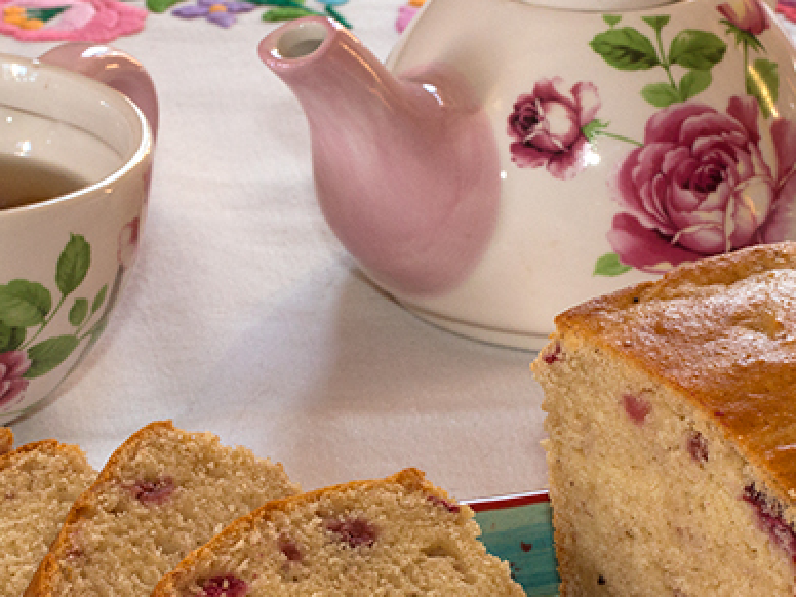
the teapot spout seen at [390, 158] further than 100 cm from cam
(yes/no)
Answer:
No
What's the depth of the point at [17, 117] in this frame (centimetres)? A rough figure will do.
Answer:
61 cm
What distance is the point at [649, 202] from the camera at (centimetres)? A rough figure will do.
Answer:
61 cm
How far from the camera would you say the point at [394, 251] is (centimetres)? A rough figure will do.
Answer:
62 cm
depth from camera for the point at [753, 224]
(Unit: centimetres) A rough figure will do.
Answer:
61 cm
